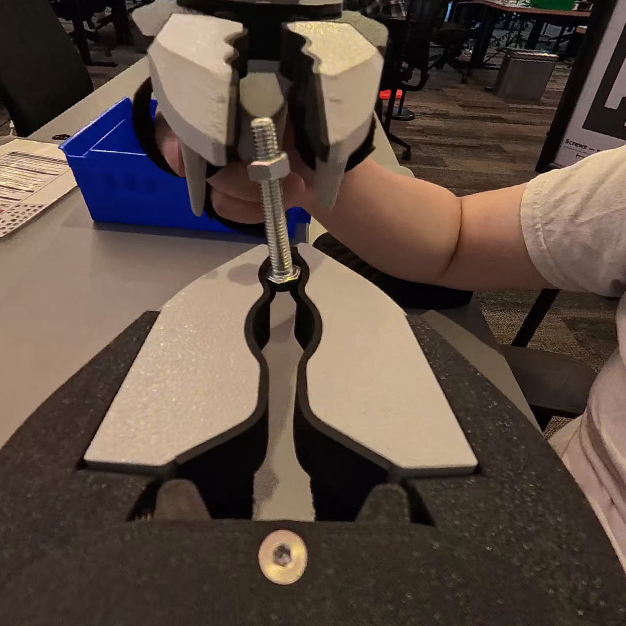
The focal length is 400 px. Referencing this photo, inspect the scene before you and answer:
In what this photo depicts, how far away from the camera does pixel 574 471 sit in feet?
1.201

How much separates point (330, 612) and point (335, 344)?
0.158ft

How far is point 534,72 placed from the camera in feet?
11.630

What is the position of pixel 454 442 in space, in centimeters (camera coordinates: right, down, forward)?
(2.3, 2.1, 7.2)

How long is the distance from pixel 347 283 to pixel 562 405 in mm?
505

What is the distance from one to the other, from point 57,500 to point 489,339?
16.74 inches

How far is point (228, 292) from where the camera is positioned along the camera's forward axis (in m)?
0.101

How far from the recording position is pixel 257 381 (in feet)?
0.259

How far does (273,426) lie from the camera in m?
0.327

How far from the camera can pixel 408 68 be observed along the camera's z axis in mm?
2136

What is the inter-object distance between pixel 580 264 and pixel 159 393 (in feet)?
1.170

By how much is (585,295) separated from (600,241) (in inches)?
64.23

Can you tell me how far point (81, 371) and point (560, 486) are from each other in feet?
0.279

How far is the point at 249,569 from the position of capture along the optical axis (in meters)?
0.051

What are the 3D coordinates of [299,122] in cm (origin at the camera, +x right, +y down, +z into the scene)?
(-0.6, -7.8, 15.5)

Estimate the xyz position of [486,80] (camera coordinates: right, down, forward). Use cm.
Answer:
(181.8, -248.0, 415.4)

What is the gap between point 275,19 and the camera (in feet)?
0.493

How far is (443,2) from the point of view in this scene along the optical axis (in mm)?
2065
